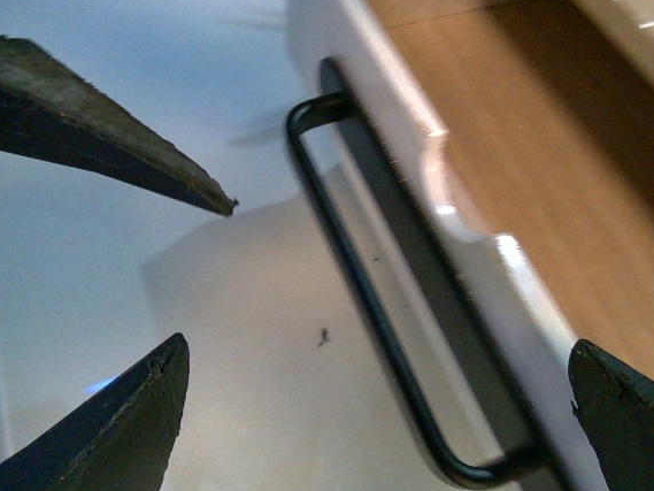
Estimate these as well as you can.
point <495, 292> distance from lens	13.4cm
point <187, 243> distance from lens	36.0cm
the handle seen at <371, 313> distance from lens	17.2cm
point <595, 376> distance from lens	8.9cm
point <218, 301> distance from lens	34.1cm
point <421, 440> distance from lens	15.1cm
